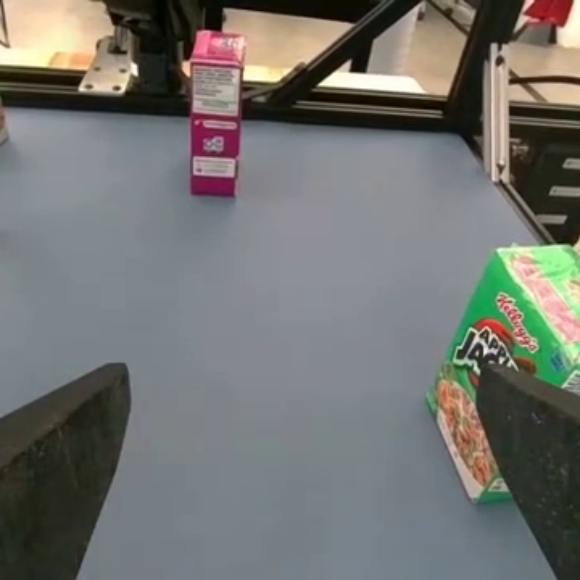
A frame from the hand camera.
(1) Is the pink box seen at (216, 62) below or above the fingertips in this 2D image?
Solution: Above.
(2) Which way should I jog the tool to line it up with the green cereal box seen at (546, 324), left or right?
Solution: Right.
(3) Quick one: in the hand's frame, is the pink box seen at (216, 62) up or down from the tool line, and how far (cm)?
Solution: Up: 8.8 centimetres.
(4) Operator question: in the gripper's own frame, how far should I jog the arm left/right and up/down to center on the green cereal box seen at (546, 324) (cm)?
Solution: Right: 10.9 centimetres, down: 3.0 centimetres.
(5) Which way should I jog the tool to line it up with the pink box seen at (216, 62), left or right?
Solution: Left.
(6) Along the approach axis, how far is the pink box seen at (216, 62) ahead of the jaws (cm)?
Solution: 34.1 centimetres.
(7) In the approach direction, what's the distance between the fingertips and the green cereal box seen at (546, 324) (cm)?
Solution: 10.2 centimetres.
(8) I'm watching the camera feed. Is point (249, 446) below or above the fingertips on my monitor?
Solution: Below.
